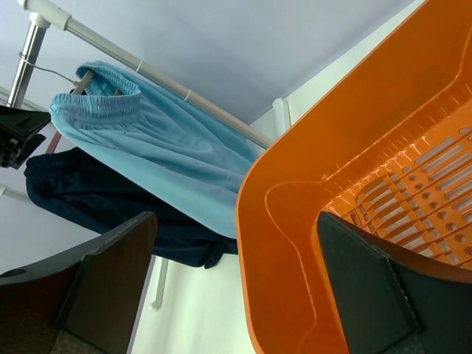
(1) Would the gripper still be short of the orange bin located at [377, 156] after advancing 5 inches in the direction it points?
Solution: yes
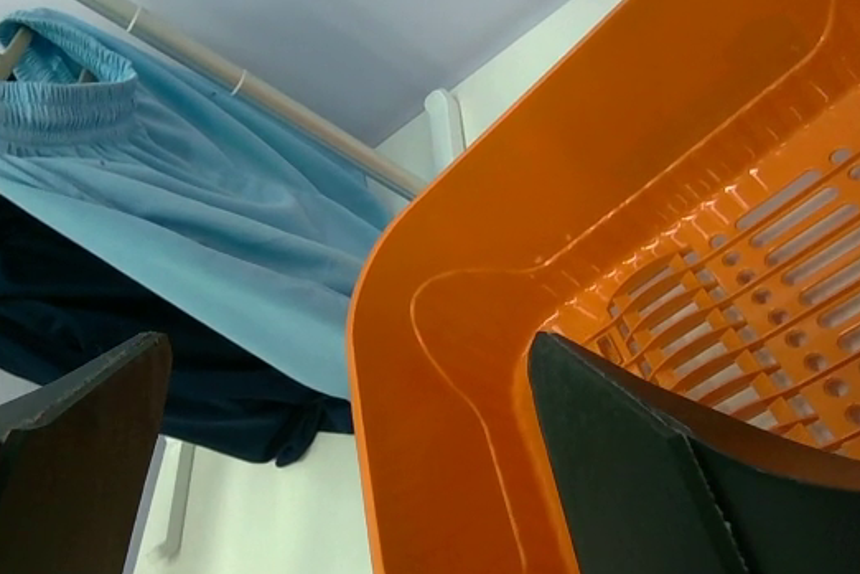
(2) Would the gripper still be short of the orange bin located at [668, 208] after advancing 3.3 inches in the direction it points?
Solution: yes
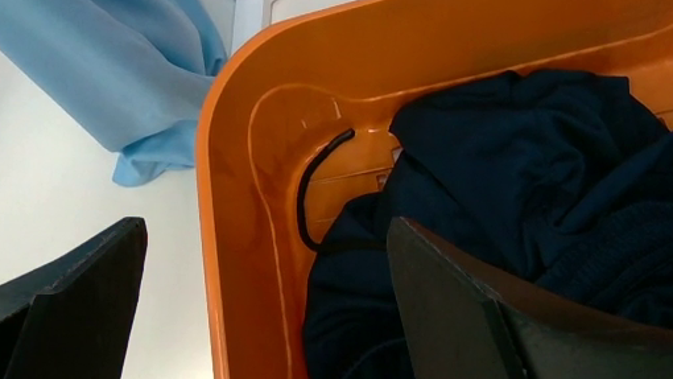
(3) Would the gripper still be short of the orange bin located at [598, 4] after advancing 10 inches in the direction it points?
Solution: no
